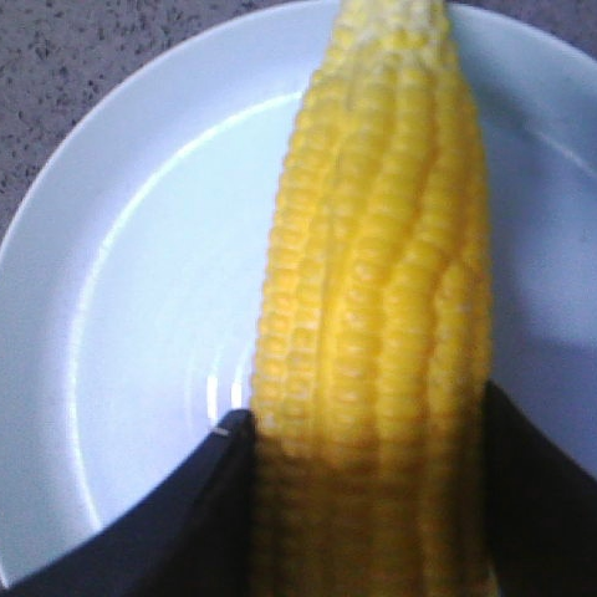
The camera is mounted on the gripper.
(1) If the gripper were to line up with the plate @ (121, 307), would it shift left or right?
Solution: Easy: left.
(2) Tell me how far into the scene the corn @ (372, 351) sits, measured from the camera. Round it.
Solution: The camera is 10 centimeters from the corn.
